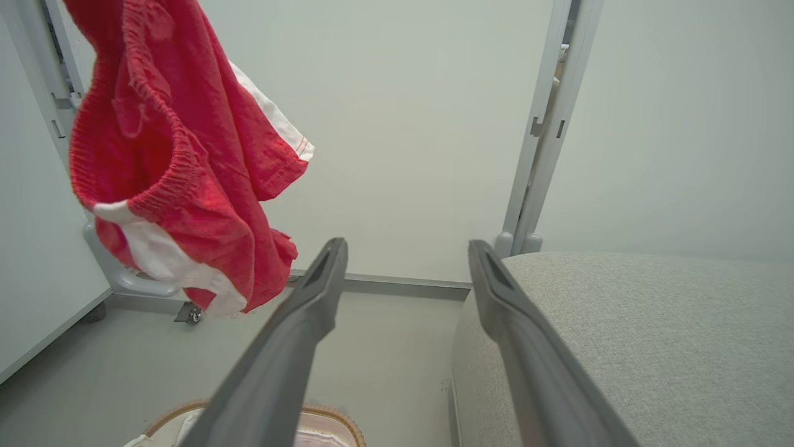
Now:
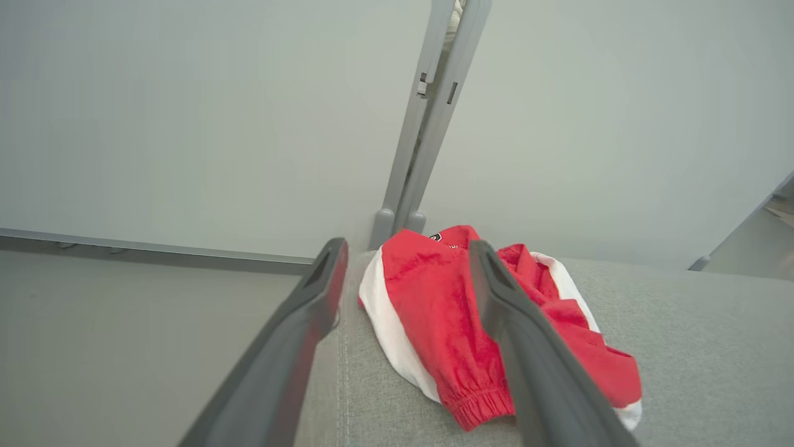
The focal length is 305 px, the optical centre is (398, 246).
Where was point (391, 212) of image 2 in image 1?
[510, 235]
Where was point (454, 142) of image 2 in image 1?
[565, 169]
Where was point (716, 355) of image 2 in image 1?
out of view
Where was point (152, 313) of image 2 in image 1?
hidden
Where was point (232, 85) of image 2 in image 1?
[389, 149]
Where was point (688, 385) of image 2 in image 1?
out of view
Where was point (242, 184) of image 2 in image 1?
[390, 222]
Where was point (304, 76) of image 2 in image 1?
[440, 135]
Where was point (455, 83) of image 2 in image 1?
[563, 121]
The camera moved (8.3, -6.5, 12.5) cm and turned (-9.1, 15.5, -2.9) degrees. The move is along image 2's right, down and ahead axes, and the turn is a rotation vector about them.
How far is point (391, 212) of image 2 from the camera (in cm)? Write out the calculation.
Same point in image 1: (510, 235)
Lens distortion: small
Without the rotation = (510, 235) rotated by (9.1, -15.5, 2.9) degrees = (425, 191)
Disparity in x = 425 − 391 = 34 px
Pixels from centre = 425 − 398 = 27 px
Depth = (focal length × move right − pixels from centre × move ahead) / disparity = (305 × 8.3 − 27 × 12.5) / 34 = (2531.5 − 337.5) / 34 = 2194 / 34 = 64.5 cm
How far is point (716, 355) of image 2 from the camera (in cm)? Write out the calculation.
Same point in image 1: out of view, so can't triangulate
Estimated depth ≈ 30.9 cm
